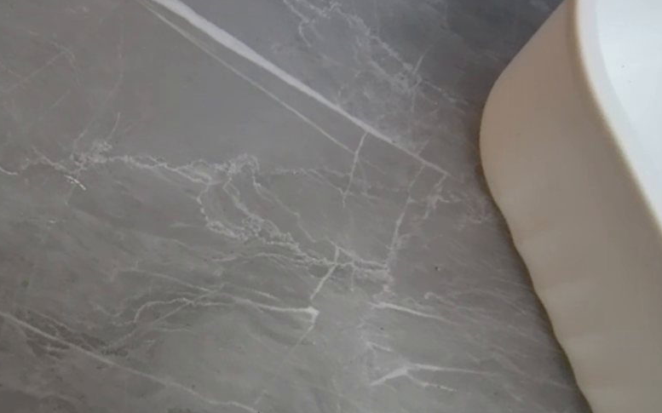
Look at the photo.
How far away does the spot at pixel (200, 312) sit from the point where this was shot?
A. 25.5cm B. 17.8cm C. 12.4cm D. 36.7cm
B.

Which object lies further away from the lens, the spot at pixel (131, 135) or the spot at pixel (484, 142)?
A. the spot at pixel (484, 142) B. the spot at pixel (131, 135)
A.

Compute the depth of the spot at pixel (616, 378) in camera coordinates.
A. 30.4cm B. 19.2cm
B.

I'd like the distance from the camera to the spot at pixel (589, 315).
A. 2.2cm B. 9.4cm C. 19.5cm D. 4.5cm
C.

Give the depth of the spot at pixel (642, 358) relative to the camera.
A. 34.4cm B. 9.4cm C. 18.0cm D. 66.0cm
C.

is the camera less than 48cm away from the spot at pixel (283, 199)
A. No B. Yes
B.

